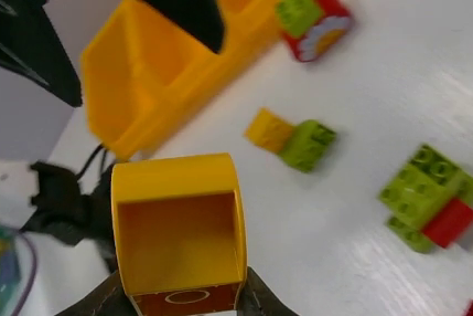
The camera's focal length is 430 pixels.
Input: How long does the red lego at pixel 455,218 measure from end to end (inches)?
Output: About 1.2 in.
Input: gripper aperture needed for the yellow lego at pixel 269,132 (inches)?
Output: About 1.4 in.
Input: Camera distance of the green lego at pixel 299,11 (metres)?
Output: About 0.379 m.
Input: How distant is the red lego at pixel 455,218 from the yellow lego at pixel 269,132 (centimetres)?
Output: About 16.3 cm.
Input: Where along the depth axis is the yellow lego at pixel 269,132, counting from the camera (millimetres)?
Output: About 379 mm.
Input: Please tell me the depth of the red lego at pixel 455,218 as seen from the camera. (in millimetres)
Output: About 283 mm.
